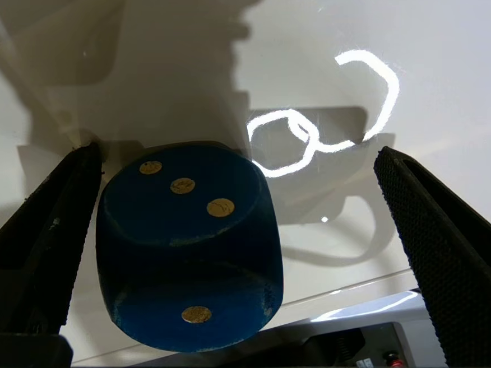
Prompt: To pick up the blue dice, how wide is it across? Report lengths in m.
Response: That'd be about 0.051 meters.

